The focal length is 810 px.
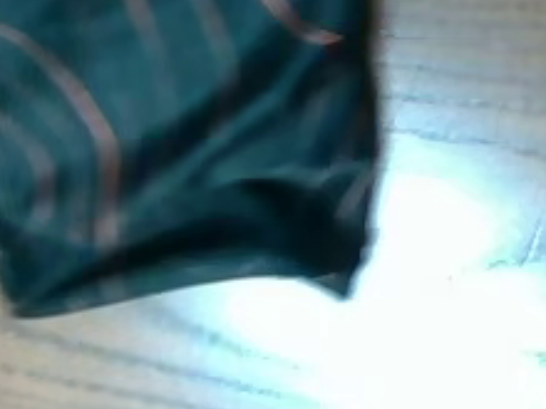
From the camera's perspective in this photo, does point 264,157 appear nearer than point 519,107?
No

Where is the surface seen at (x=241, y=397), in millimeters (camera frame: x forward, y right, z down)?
(282, -9, 66)

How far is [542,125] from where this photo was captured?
0.22 metres

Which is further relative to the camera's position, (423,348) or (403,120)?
(423,348)

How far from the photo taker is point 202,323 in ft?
0.91

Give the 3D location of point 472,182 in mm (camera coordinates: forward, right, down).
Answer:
(233, 59, -7)

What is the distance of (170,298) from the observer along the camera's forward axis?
27.6 cm

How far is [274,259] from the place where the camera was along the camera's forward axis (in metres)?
0.26

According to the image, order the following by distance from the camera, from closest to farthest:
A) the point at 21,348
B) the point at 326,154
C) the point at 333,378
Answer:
the point at 326,154
the point at 333,378
the point at 21,348

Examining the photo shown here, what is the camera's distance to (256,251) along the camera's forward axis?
25.9cm

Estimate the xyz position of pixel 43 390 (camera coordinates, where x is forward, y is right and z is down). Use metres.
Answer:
(0.304, -0.080, 0.066)

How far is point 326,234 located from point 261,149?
0.108 ft

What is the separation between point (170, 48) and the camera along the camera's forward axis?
24.5 cm

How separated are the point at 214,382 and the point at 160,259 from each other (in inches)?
1.91

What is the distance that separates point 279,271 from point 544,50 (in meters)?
0.11

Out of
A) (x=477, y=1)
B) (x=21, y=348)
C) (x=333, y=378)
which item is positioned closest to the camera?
(x=477, y=1)

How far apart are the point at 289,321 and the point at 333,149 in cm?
6.1

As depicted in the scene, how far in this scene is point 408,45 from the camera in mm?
225

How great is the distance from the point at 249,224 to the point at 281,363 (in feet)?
0.17

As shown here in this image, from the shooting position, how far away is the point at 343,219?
0.25m

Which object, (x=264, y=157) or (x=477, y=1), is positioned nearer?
(x=477, y=1)

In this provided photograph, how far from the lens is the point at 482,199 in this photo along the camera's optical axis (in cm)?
23.4

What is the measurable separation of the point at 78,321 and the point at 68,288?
13mm
